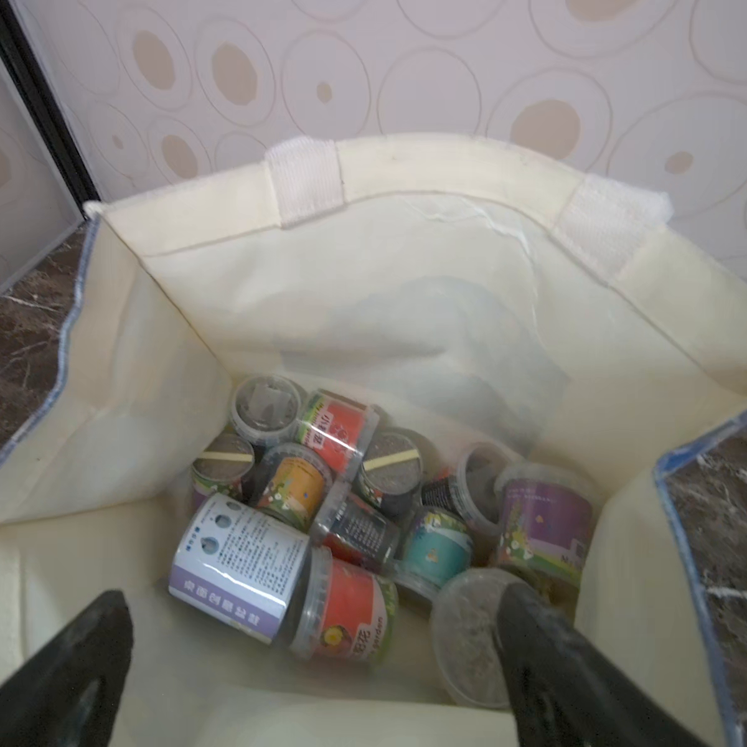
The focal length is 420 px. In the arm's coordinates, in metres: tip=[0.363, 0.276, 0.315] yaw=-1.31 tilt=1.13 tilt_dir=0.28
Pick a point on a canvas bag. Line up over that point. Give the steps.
Canvas bag: at (472, 286)
Spot straight below the gripper: (329, 692)
Gap right in the picture ≈ 0.098 m
Gap up in the picture ≈ 0.192 m
Picture right, in the arm's axes = (cos(yaw), sin(yaw)) = (cos(-1.31), sin(-1.31)) = (0.258, -0.966)
Picture up, in the arm's axes = (-sin(yaw), cos(yaw)) = (0.966, 0.258)
Move = gap right × picture right + gap up × picture up = 0.098 × (0.258, -0.966) + 0.192 × (0.966, 0.258) = (0.211, -0.045) m
Goal = tip + move = (0.363, 0.276) + (0.211, -0.045) = (0.574, 0.231) m
Length of the move = √(0.211² + (-0.045)²) = 0.216 m
Lined up already (within 0.02 m)? 0.216 ≥ 0.02, so no
